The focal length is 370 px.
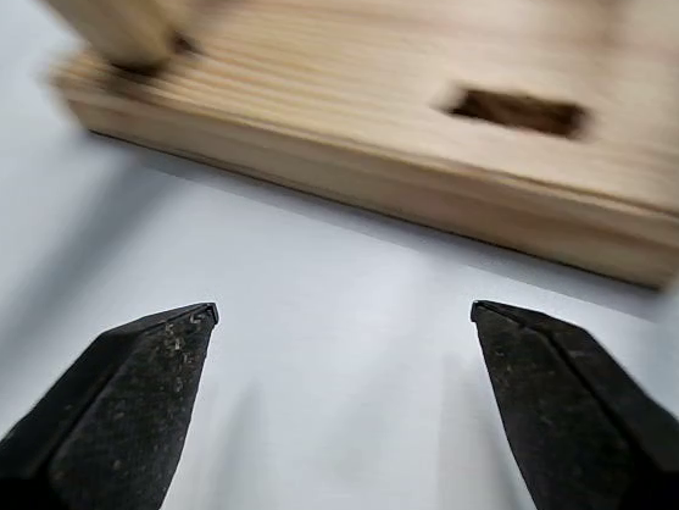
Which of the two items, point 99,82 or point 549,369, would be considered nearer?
point 549,369

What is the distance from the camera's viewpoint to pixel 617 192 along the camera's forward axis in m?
0.104

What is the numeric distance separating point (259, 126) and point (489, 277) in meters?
0.101

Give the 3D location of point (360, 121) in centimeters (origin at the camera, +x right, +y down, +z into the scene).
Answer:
(0.7, -4.7, 13.6)

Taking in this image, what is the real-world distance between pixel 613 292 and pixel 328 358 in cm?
9.3

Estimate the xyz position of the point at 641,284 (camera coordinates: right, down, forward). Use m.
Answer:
(0.095, 0.010, 0.118)

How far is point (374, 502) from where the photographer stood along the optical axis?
96 millimetres

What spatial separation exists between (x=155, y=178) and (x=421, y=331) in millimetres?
144

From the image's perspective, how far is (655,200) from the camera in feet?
0.332

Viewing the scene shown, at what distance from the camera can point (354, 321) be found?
12.4cm

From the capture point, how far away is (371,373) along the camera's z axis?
11.4 centimetres

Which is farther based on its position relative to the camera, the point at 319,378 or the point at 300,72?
the point at 300,72

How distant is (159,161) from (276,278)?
99 millimetres

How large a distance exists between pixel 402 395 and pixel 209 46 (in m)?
0.175

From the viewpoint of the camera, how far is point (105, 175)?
18.7 centimetres

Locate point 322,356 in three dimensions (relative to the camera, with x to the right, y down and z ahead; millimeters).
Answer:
(-6, 34, 119)

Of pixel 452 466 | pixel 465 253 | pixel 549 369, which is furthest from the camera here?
pixel 465 253

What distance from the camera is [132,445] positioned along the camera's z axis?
60 millimetres

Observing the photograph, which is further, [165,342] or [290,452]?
[290,452]

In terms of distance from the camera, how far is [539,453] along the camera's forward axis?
66 millimetres

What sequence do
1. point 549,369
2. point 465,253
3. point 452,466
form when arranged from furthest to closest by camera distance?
point 465,253 → point 452,466 → point 549,369

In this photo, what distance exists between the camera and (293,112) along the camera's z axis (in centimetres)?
14.5

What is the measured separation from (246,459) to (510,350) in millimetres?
81
